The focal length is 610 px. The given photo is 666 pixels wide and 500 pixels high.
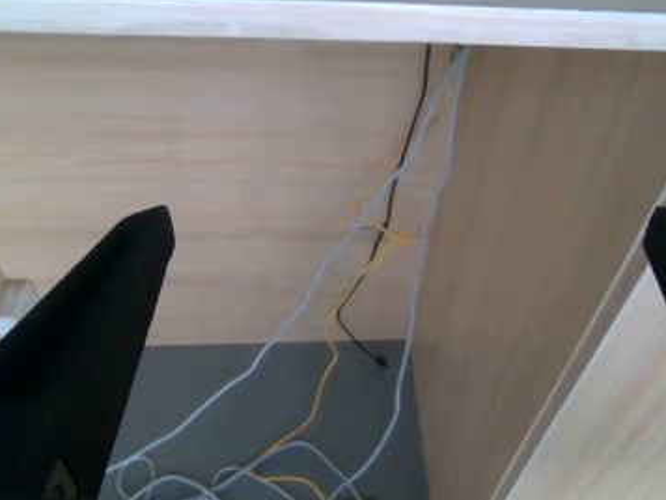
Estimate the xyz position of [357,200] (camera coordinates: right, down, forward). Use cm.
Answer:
(3.6, -7.4, 95.3)

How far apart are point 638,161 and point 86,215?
813 mm

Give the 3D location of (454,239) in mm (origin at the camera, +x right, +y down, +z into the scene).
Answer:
(168, -12, 859)

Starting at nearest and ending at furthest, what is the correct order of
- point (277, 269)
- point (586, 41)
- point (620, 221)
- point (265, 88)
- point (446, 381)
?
1. point (586, 41)
2. point (620, 221)
3. point (265, 88)
4. point (446, 381)
5. point (277, 269)

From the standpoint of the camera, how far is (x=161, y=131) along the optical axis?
33.89 inches

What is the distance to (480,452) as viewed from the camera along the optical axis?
0.77 metres

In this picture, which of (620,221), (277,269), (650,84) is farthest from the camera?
(277,269)

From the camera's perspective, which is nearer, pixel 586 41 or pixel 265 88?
pixel 586 41

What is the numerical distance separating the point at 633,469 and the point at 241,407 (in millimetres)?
694

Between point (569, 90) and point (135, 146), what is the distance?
0.60 metres

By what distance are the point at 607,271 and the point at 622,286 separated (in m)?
0.02

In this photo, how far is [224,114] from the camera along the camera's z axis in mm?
840

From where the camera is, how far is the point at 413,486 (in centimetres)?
106.7

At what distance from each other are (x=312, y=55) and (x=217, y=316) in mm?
572

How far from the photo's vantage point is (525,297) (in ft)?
2.04

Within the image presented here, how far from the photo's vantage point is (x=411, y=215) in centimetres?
97.2

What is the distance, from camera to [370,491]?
3.481 feet

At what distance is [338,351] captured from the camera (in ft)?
3.95

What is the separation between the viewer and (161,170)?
2.991 ft

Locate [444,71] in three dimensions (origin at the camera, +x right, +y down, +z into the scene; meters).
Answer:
(0.141, -0.225, 0.784)

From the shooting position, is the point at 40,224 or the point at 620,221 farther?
the point at 40,224

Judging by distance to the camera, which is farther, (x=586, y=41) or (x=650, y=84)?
(x=650, y=84)
